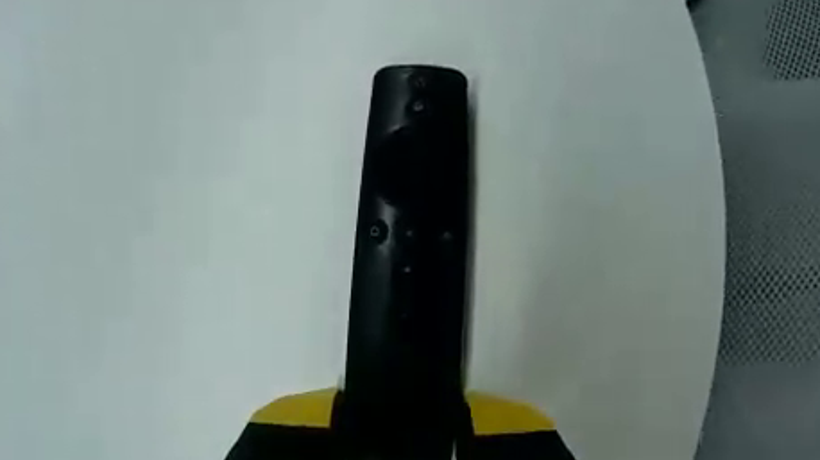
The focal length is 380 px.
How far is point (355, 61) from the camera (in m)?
0.160
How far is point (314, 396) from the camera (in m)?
0.097
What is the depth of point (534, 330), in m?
0.128
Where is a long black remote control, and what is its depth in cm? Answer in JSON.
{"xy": [403, 396], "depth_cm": 10.1}
